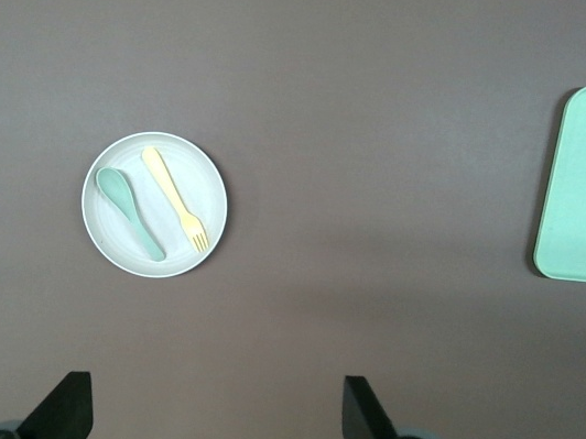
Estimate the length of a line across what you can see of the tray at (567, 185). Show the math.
Physical size ≈ 23.6 cm
Edge pixels: (563, 110), (563, 280)
Apparent size = 280 − 110 = 170 px
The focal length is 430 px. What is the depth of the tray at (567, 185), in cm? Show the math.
Depth = focal length × physical size ÷ apparent size = 430 × 23.6 ÷ 170 = 59.7 cm
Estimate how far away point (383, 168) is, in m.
0.59
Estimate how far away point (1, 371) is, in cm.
64.2
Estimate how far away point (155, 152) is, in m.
0.59
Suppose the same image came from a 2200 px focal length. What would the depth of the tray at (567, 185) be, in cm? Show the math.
Depth = focal length × physical size ÷ apparent size = 2200 × 23.6 ÷ 170 = 305.4 cm
